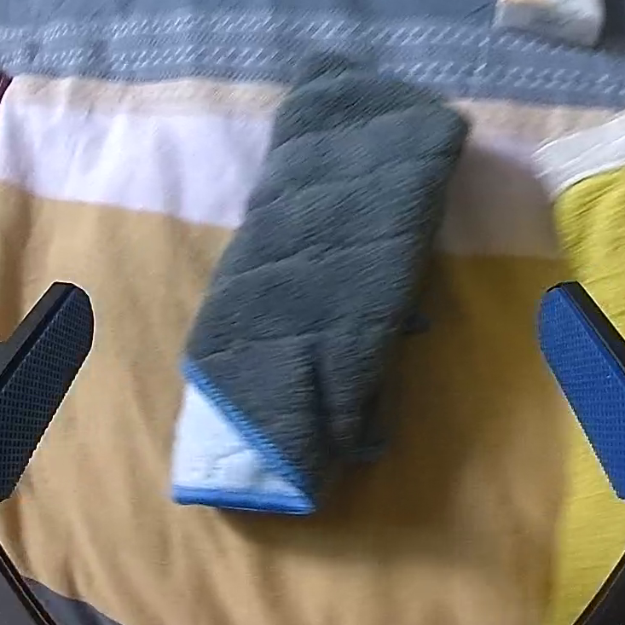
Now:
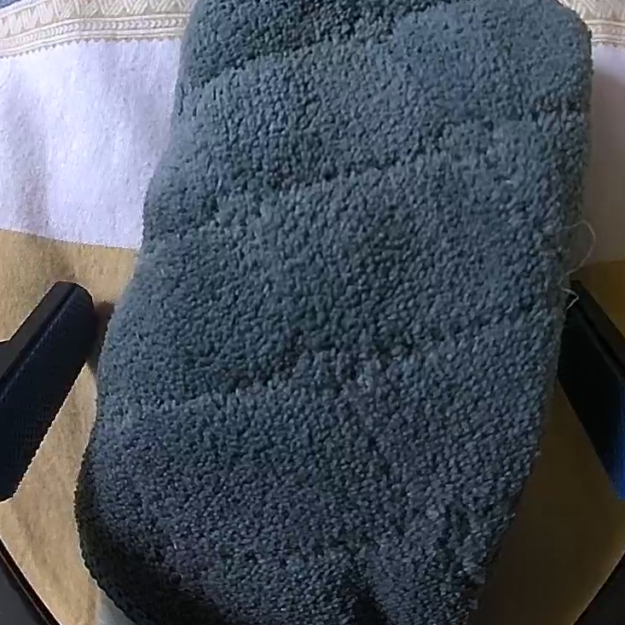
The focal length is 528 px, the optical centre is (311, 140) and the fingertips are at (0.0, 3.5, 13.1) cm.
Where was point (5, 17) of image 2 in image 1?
[153, 89]
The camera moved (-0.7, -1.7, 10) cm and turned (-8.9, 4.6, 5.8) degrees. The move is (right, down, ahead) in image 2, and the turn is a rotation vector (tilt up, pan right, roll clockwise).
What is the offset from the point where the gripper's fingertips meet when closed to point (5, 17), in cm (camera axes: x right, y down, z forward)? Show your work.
Match in image 1: (153, 89)
Lens distortion: too large to triangulate
Depth ≈ 14.2 cm
Right of the camera ≈ -9.6 cm
Down from the camera ≈ -3.9 cm
From the fingertips = (right, down, depth) - fingertips = (-9.6, -3.9, 14.2) - (0.0, 3.5, 13.1) = (-9.6, -7.4, 1.1) cm
Is that point where the fingertips would close? no
